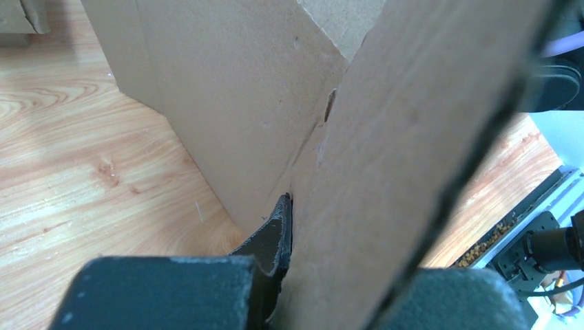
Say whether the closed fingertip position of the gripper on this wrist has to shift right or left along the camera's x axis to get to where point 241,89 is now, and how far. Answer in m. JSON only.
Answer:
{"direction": "left", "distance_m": 0.031}

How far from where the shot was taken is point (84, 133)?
0.298 metres

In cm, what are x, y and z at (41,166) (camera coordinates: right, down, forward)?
(-23.9, -0.1, 27.4)

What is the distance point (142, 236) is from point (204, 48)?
197 millimetres

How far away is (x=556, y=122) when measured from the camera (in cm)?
65.2

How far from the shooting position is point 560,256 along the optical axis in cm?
43.6

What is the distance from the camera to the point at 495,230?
484 millimetres

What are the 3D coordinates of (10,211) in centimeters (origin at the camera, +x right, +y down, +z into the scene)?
(-24.8, 3.8, 25.4)

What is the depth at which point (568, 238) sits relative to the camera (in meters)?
0.430

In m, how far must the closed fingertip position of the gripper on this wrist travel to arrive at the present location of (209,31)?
0.108

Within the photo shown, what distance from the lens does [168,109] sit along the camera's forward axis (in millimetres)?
300

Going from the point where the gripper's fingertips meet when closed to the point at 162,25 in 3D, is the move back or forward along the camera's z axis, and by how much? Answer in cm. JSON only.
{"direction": "forward", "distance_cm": 5.5}

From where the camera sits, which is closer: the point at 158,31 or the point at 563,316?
the point at 158,31

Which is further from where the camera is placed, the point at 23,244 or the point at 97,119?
the point at 97,119

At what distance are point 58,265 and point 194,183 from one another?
13.5 centimetres

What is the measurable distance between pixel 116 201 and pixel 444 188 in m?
0.317

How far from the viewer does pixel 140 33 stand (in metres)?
0.239

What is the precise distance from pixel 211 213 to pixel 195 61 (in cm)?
17.1

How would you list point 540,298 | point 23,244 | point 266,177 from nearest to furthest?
point 266,177 → point 23,244 → point 540,298

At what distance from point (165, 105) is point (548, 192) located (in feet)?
2.289

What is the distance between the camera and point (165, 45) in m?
0.219

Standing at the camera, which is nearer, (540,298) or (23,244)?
(23,244)

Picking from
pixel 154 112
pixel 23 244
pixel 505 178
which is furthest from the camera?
pixel 505 178

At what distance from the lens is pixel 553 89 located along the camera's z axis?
6.81 inches

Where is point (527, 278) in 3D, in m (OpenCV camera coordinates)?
(0.351, 0.171, 0.449)

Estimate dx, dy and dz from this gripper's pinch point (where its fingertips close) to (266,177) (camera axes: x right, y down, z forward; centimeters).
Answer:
(-1.9, -1.1, 5.1)

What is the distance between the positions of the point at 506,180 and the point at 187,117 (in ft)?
1.811
